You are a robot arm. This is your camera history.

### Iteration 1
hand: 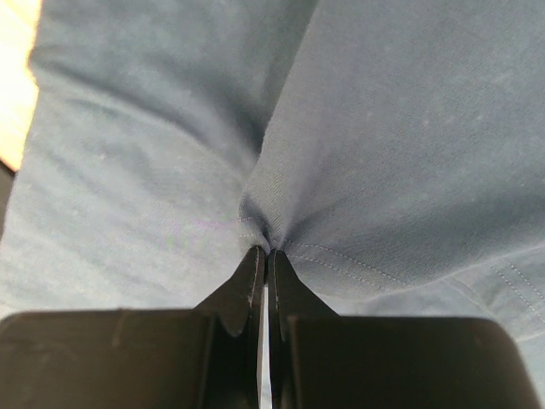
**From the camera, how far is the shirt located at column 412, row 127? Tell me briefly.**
The camera is 14.0cm from the shirt located at column 412, row 127.

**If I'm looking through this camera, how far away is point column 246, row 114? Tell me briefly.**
It's roughly 14.6cm from the lens.

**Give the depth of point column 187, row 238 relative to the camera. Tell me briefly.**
Estimated at 18.0cm.


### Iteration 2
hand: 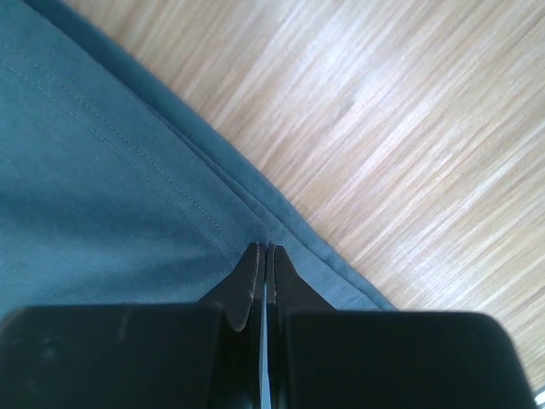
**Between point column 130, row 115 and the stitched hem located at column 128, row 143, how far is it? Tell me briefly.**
Just about 1.1cm.

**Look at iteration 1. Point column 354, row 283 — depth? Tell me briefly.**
Somewhere near 18.1cm.

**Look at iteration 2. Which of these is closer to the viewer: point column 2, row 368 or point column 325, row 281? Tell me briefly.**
The nearer one is point column 2, row 368.

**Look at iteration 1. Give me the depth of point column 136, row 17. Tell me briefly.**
Estimated at 12.7cm.

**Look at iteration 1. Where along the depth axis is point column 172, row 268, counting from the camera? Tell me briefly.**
That's 19.2cm.

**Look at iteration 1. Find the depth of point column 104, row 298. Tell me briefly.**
Around 20.8cm.

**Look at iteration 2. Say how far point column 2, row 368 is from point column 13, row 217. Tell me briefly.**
My estimate is 16.3cm.

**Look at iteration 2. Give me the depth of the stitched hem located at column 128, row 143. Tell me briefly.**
Looks like 14.8cm.

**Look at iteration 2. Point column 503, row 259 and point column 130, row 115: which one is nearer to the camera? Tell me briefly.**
The closer one is point column 130, row 115.

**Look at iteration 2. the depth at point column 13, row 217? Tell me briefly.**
16.4cm, roughly.

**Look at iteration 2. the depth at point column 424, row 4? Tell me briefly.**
Roughly 13.3cm.

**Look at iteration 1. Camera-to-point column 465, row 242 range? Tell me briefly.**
16.1cm, roughly.

